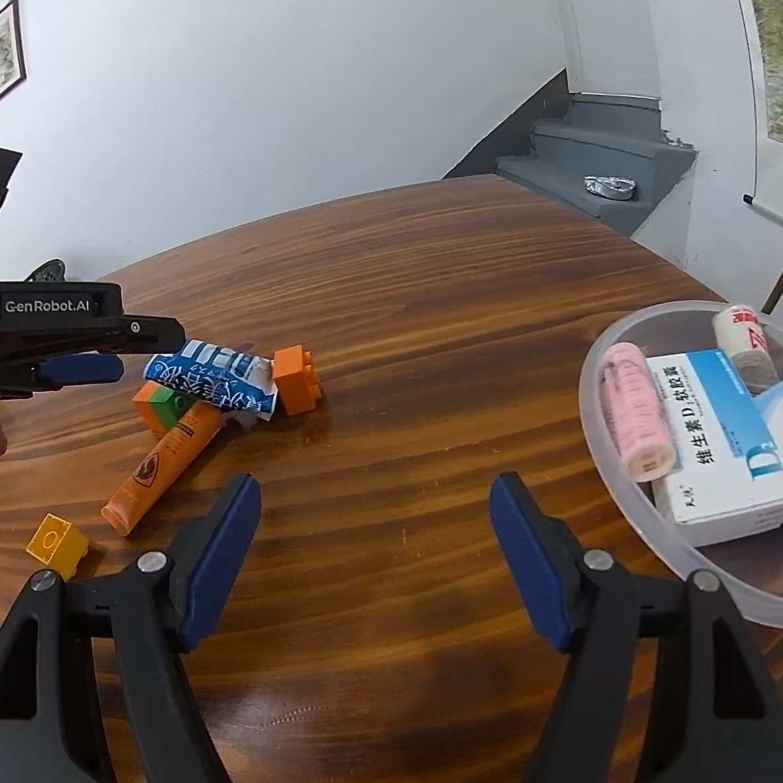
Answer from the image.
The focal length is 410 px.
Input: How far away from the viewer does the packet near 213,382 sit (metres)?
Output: Approx. 0.235m.
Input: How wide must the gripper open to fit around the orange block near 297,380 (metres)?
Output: Approx. 0.026m.
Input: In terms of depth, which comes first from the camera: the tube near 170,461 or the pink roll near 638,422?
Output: The pink roll.
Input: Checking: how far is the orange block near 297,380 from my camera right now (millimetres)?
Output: Approx. 245mm.
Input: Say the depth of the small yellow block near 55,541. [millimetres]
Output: Approx. 170mm.
